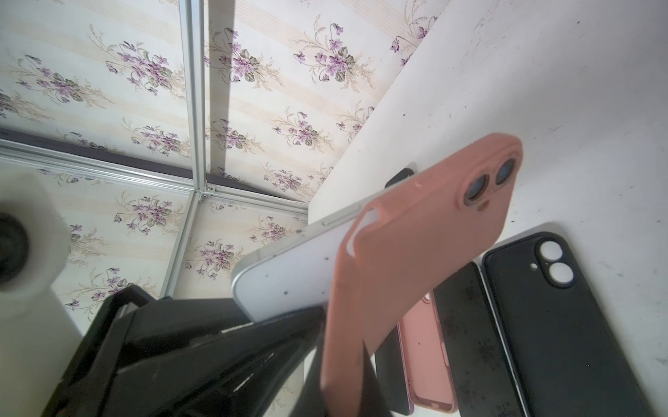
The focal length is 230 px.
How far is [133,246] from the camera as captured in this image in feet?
2.197

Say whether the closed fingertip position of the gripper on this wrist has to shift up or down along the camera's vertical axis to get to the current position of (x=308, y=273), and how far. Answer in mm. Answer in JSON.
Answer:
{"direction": "up", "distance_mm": 24}

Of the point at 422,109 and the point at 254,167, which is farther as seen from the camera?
the point at 254,167

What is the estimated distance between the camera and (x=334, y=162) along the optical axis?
0.739 metres

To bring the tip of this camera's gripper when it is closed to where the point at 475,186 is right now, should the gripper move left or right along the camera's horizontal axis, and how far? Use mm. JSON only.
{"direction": "right", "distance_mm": 63}

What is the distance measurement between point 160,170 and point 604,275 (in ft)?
3.314

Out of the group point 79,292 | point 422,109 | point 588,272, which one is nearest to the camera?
point 588,272

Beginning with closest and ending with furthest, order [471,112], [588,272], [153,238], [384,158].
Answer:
[588,272] → [471,112] → [384,158] → [153,238]

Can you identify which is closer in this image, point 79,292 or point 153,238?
point 79,292

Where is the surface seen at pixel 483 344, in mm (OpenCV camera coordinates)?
(144, 129, 233)

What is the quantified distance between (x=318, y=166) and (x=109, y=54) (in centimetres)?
53.9

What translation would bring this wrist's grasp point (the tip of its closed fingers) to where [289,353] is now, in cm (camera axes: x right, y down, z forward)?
(-2.1, 1.1, 0.9)

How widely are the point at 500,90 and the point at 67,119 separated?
1.004m

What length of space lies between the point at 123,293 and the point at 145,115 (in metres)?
0.715

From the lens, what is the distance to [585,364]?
0.559ft

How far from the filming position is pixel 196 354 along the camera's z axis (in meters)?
0.091

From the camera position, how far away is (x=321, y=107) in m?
0.596

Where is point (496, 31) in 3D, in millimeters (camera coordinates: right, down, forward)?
(196, -205, 292)

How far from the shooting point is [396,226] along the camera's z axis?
0.294ft

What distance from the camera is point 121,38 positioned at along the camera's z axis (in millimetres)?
484

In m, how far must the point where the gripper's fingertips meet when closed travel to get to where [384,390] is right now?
0.032

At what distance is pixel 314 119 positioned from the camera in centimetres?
62.9

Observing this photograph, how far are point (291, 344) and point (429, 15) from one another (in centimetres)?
53.3

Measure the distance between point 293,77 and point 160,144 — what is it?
491 millimetres

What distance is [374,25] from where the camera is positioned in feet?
1.470

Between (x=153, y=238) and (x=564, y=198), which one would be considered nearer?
(x=564, y=198)

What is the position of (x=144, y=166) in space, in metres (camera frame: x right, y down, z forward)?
(-0.639, -0.123, 0.769)
